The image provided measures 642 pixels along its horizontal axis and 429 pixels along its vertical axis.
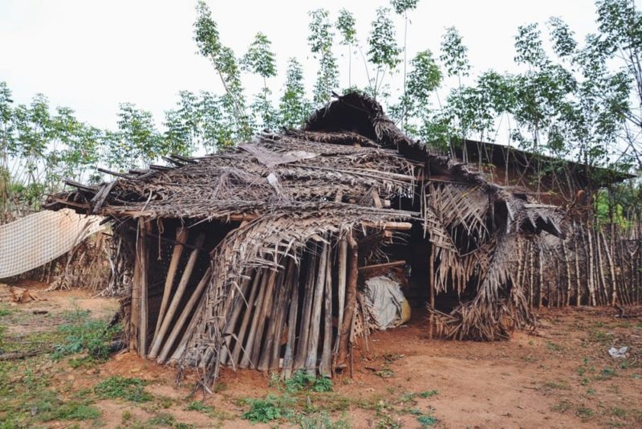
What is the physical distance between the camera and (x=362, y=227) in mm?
4488

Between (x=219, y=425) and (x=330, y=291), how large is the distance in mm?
2174

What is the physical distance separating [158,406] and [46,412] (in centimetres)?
104

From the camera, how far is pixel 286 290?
204 inches

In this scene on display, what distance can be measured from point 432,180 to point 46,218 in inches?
470

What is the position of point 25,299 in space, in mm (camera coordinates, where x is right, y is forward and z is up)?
(-7800, 9844, -2233)

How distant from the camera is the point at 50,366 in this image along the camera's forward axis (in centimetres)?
500

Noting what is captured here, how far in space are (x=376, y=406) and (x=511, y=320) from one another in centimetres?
431

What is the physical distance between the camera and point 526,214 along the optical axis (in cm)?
655

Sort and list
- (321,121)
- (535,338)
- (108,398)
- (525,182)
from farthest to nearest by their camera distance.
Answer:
(525,182) > (321,121) > (535,338) > (108,398)

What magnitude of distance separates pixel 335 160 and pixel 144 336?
422 centimetres

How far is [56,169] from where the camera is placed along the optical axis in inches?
594

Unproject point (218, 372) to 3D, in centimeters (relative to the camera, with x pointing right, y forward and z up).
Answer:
(-127, 464, -196)

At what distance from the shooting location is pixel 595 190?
35.6ft

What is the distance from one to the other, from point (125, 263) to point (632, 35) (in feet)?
39.6

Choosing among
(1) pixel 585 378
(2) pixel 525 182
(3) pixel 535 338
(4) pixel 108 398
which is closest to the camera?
(4) pixel 108 398

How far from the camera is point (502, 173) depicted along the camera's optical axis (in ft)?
41.8

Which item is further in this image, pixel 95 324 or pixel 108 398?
pixel 95 324

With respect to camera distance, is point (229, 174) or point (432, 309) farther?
point (432, 309)

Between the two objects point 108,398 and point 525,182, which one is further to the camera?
point 525,182

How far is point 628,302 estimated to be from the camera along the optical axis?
937cm

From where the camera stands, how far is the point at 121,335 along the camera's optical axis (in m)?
6.03

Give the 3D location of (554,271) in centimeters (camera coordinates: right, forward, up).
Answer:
(604, 963, -146)
